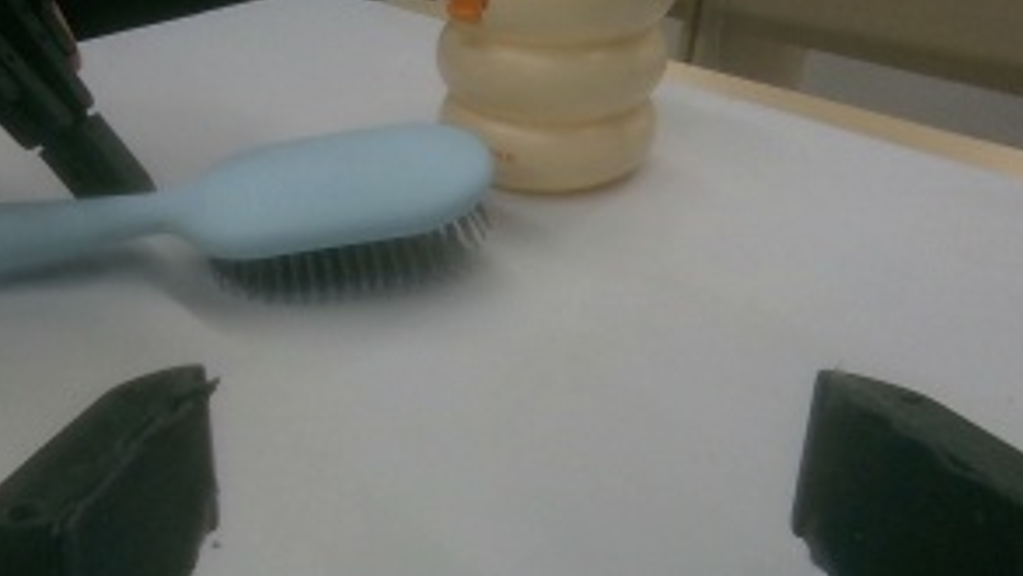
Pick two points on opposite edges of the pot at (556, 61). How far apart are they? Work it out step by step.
Real size ≈ 9.8 cm
Opposite edges: (438, 64), (665, 64)
Apparent size = 665 - 438 = 227 px
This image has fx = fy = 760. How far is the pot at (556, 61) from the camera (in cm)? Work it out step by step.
Distance = focal length × real size / apparent size = 760 × 9.8 / 227 = 32.8 cm
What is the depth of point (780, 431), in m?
0.228
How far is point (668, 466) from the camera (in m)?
0.218
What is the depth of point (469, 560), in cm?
19.3
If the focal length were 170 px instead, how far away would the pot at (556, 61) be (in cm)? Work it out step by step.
Distance = focal length × real size / apparent size = 170 × 9.8 / 227 = 7.3 cm
